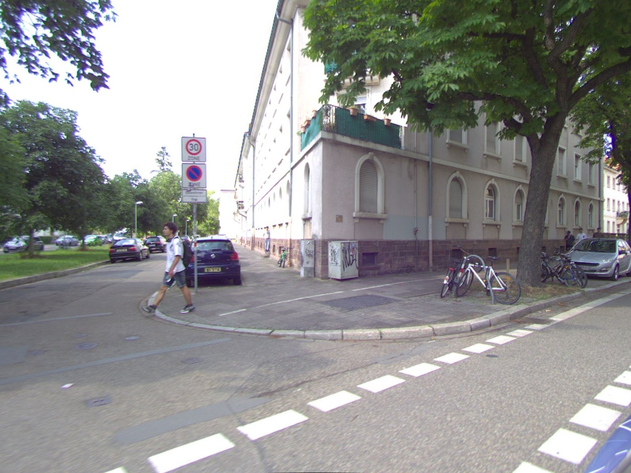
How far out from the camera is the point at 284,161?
60.9 ft

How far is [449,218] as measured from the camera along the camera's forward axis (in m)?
15.3

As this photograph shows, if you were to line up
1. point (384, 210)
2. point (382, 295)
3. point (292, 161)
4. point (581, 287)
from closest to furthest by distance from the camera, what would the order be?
point (382, 295) < point (581, 287) < point (384, 210) < point (292, 161)

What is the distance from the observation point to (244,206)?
43925 mm

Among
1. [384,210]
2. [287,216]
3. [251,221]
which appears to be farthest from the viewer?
[251,221]

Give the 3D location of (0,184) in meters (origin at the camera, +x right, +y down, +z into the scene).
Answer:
(-12.23, -1.94, 15.27)

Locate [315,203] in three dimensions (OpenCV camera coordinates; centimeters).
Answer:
(2, -99, 1211)

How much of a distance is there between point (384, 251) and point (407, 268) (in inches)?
56.7

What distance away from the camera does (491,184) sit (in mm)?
17983

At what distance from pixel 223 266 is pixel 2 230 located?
16.9 meters

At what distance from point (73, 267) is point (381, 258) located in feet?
48.0

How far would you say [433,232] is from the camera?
47.5 ft

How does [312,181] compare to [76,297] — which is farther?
[312,181]

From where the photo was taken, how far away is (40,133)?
21.9m

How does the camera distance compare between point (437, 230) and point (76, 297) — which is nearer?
point (76, 297)

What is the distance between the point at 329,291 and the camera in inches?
362

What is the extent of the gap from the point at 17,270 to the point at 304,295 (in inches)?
495

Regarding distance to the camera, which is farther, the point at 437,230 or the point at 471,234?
the point at 471,234

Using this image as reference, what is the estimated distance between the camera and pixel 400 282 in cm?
1054

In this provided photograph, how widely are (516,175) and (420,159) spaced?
788 centimetres

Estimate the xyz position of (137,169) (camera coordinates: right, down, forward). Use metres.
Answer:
(-22.09, -7.98, 48.73)

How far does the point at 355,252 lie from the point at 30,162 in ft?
65.7

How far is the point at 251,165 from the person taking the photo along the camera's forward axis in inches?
1429
